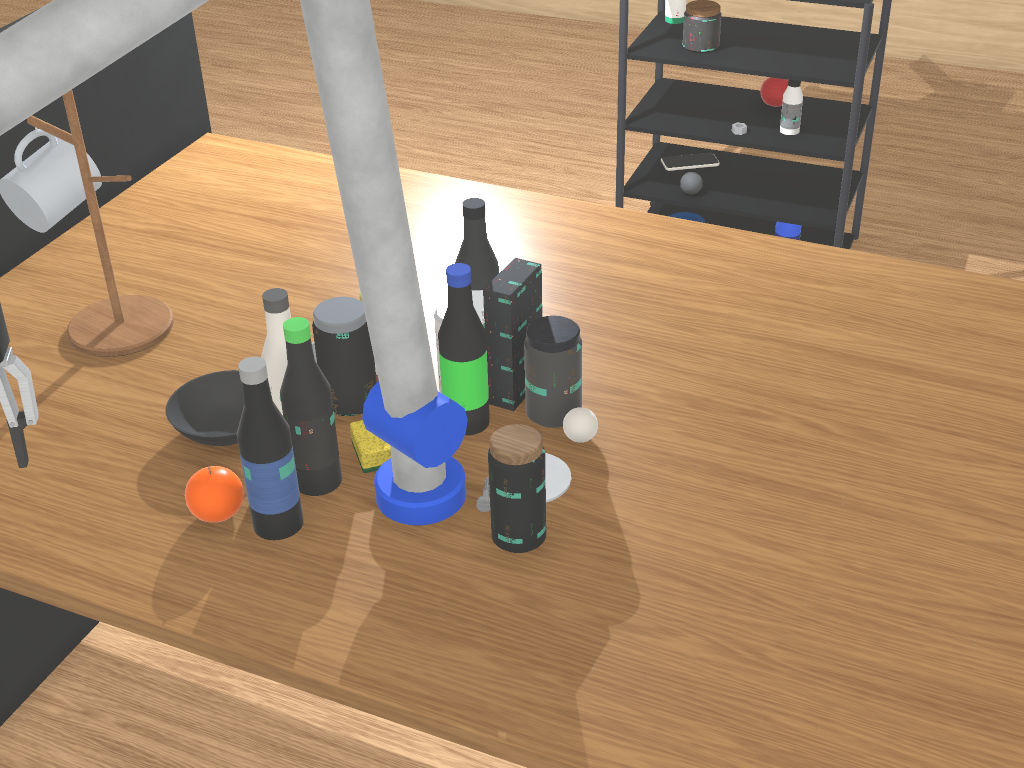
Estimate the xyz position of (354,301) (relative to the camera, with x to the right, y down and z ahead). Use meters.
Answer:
(-0.203, -0.106, 1.746)

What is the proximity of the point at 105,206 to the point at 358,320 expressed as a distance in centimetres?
79.4

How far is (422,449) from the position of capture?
1539 mm

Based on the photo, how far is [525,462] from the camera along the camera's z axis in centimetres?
148.4

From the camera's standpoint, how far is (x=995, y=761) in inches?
51.42

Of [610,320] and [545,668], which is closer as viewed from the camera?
[545,668]

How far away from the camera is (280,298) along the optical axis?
1.594 meters

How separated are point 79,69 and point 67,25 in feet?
0.113

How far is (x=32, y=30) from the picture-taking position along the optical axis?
1.047 meters

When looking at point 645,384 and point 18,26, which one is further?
point 645,384

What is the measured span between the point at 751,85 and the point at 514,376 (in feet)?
9.930

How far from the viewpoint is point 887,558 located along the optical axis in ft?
5.056

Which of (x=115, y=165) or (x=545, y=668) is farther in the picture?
(x=115, y=165)

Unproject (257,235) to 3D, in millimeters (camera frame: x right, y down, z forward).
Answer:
(-413, -241, 2197)

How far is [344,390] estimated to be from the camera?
1.757 m

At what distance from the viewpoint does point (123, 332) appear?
194.4 centimetres

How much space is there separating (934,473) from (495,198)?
3.044ft
